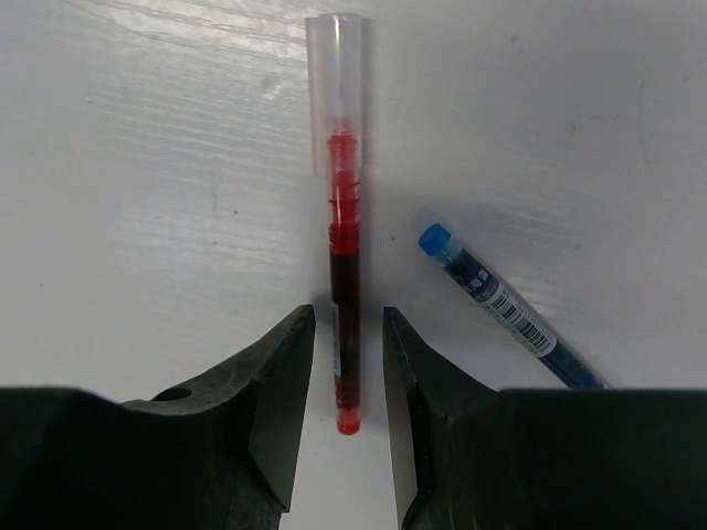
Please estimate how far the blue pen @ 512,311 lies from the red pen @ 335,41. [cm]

9.6

